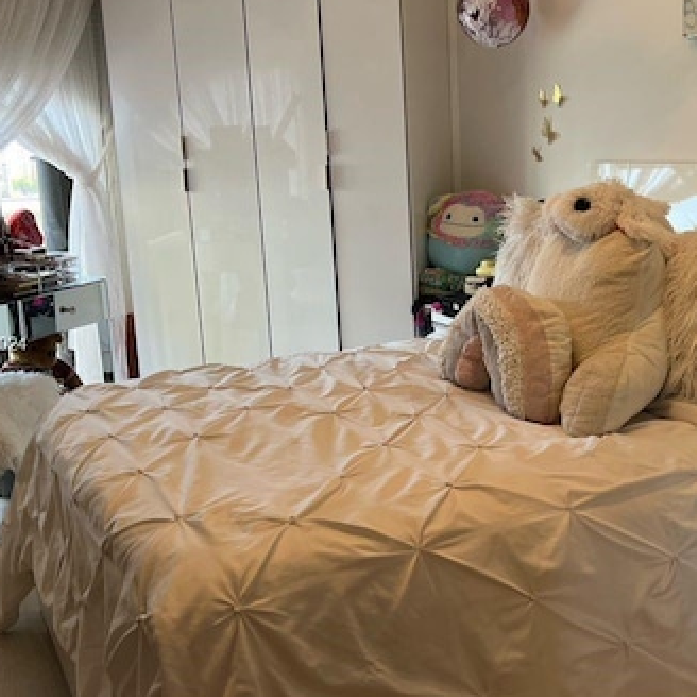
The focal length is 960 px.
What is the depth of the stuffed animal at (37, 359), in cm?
369.5
